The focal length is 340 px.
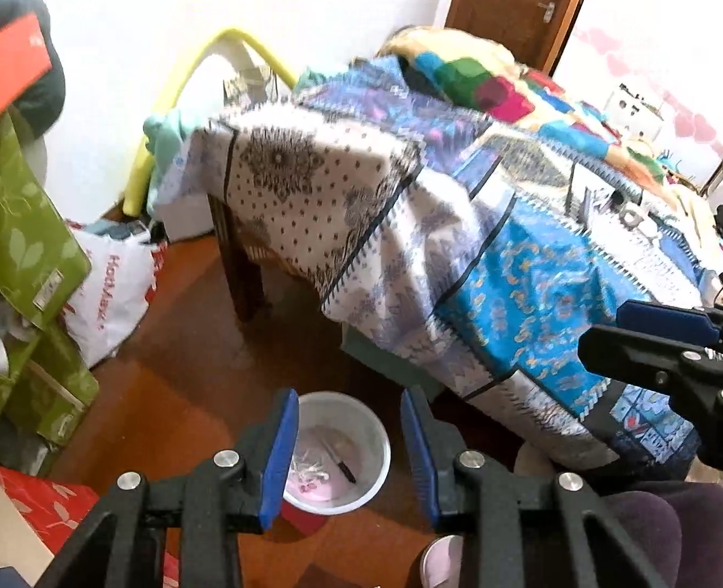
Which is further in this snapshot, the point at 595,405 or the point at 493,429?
the point at 493,429

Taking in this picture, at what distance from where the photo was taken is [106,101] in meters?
0.569

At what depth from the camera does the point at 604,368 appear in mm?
97

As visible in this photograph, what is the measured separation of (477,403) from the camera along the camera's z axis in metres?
0.392

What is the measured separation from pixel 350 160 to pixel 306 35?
4.182ft

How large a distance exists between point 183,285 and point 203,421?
351 mm

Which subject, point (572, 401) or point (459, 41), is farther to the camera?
point (459, 41)

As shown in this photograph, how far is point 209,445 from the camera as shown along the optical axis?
565mm

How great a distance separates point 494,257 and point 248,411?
21.35 inches

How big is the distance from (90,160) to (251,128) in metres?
0.677

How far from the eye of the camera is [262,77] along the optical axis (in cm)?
104.9

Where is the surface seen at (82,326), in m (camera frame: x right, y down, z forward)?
(-0.603, 0.060, 0.538)

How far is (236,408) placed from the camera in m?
0.621

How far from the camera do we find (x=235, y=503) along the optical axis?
0.205 feet

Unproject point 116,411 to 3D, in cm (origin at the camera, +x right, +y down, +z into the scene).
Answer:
(-53.0, 24.8, 54.9)

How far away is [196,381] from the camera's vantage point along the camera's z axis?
634 millimetres

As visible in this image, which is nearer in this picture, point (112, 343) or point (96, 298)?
point (96, 298)
